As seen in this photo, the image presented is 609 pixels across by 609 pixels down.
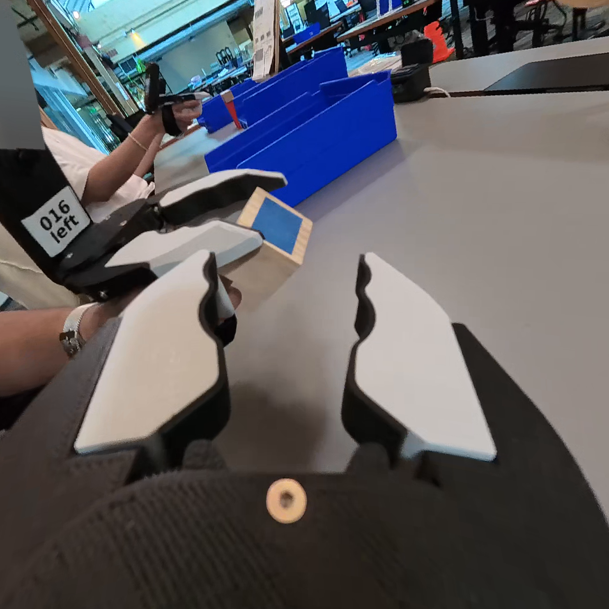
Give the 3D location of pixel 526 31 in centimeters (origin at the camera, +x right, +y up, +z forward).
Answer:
(170.5, 211.8, 242.8)

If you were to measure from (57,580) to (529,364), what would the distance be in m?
0.233

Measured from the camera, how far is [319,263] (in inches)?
14.64

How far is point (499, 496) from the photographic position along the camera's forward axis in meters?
0.061

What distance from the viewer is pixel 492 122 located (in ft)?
1.450

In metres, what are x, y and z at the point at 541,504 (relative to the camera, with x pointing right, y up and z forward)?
(0.039, -0.032, 0.060)

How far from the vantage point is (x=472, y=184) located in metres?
0.358

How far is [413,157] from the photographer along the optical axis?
18.19 inches

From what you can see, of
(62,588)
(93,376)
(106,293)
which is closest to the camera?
(62,588)

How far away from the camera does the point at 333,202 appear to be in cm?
46.3

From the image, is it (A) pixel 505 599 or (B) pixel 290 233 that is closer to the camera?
(A) pixel 505 599

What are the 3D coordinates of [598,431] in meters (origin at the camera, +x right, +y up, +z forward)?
(0.142, -0.059, 0.176)

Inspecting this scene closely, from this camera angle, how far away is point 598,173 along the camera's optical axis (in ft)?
0.970

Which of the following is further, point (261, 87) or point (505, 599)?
point (261, 87)

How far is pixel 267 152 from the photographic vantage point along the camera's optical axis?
431 mm

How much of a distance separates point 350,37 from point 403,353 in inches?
136.17

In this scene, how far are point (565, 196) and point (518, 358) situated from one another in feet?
0.583

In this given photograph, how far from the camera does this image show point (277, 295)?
0.360m

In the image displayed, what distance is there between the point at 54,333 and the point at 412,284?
0.344 meters

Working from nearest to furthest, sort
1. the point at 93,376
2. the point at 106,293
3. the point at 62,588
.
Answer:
the point at 62,588 < the point at 93,376 < the point at 106,293

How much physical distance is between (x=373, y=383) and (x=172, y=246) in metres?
0.121

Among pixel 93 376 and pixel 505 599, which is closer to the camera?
pixel 505 599

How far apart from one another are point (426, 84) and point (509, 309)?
587 millimetres
